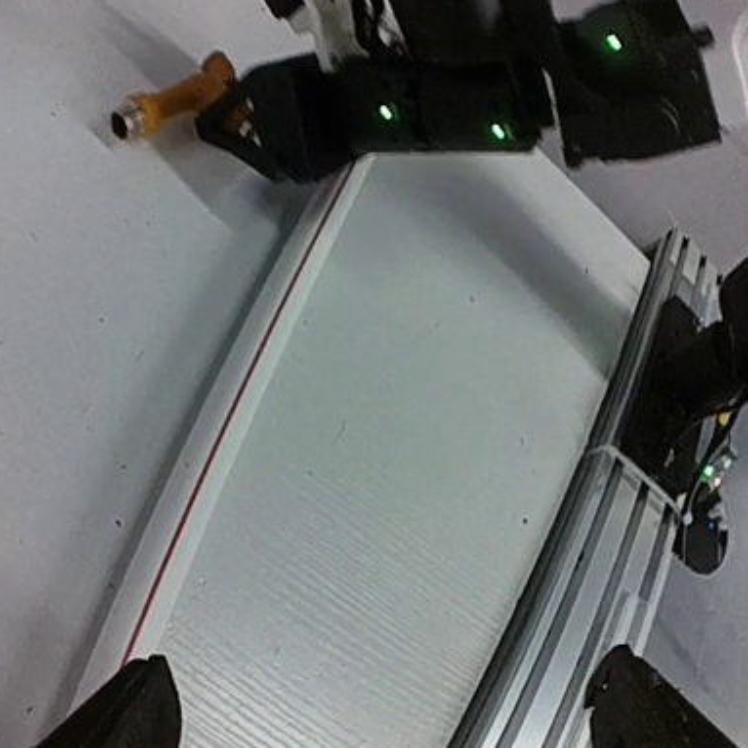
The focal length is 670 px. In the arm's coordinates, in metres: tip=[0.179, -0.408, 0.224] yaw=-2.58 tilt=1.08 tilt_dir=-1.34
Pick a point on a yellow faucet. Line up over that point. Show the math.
Yellow faucet: pixel (166, 102)
Spot straight below the gripper: (139, 693)
Offset right in the picture ≈ -0.052 m, ignoring height (the point only appears right of the landing spot because of the viewpoint)
Offset up in the picture ≈ 0.330 m
Picture right, in the arm's axes = (cos(yaw), sin(yaw)) = (cos(-2.58), sin(-2.58)) = (-0.846, -0.533)
Picture up, in the arm's axes = (-sin(yaw), cos(yaw)) = (0.533, -0.846)
Move = offset right × picture right + offset up × picture up = -0.052 × (-0.846, -0.533) + 0.330 × (0.533, -0.846) = (0.220, -0.251) m
New position = tip + move = (0.179, -0.408) + (0.220, -0.251) = (0.399, -0.659) m
Length of the move = √(0.220² + (-0.251)²) = 0.334 m
Lined up before moving (within 0.02 m)? 0.334 ≥ 0.02, so no
